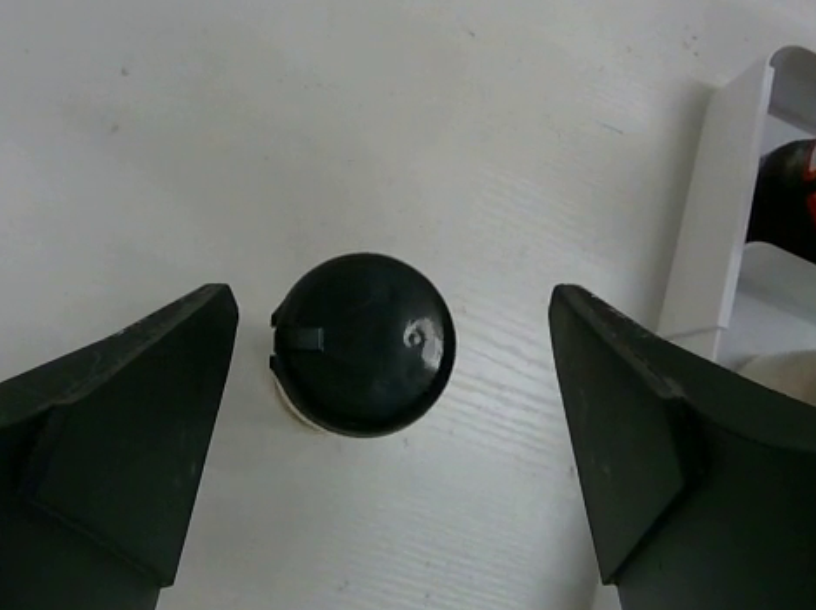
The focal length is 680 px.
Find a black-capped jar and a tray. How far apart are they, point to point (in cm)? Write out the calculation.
Black-capped jar: at (364, 344), depth ~ 14.9 cm
Tray: at (724, 198), depth ~ 26.8 cm
Gap across the image ~ 14.0 cm
Depth gap = 26.8 - 14.9 = 11.9 cm
Distance = sqrt(gap across the image**2 + depth gap**2) = sqrt(14.0**2 + 11.9**2) = 18.4 cm
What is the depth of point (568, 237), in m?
0.284
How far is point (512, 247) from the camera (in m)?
0.277
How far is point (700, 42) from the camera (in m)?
0.329
